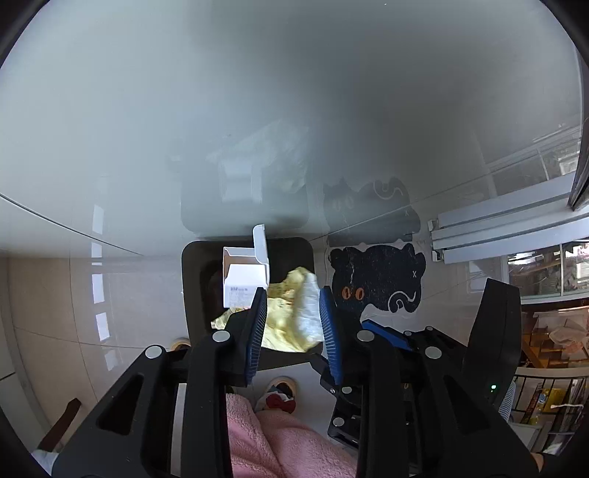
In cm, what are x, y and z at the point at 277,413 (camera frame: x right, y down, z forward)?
(-4.9, 51.2, 50.9)

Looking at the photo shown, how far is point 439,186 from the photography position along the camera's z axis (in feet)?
0.54

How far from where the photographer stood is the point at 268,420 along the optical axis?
46.2cm

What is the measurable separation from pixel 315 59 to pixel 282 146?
0.169ft

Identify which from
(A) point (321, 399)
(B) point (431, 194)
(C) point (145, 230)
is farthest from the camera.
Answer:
(A) point (321, 399)

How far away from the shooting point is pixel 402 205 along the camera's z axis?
22.9 cm

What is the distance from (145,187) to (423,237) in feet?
3.67

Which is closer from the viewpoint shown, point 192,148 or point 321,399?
point 192,148

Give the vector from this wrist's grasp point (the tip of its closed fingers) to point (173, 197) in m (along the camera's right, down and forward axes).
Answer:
(-0.085, -0.062, 0.011)

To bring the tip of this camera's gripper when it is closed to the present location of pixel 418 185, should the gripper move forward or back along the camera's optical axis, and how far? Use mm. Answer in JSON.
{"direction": "forward", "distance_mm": 30}

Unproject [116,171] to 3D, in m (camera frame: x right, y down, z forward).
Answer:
(-0.092, -0.034, 0.087)

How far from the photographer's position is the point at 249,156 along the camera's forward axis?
102mm

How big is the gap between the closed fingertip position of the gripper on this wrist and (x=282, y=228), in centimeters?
18.1

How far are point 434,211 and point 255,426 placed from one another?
58.2 cm

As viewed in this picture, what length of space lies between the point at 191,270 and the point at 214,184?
0.20 m

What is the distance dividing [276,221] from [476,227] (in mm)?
944

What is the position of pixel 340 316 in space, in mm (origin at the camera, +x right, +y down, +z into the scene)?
(20, 34, 92)

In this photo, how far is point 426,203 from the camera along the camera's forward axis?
0.743ft

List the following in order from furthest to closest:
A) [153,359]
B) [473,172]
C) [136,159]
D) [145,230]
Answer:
[145,230] > [473,172] > [136,159] > [153,359]

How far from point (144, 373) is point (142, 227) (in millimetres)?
203

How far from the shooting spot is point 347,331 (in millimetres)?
83

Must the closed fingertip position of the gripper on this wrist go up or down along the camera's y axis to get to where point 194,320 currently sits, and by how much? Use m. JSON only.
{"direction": "down", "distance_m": 0.082}

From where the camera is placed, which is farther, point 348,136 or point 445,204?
point 445,204

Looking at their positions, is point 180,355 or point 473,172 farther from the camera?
point 473,172

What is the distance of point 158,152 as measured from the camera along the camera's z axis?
8.2 cm

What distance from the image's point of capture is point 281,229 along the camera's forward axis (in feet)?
1.02

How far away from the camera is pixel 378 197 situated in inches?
7.52
